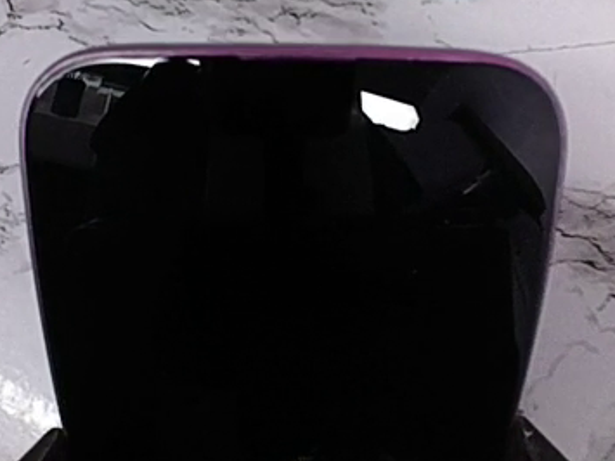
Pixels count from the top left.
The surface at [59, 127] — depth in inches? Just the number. 3.0
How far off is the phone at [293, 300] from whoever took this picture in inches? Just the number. 3.4
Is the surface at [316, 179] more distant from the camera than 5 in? no
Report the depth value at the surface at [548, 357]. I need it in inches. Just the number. 6.1
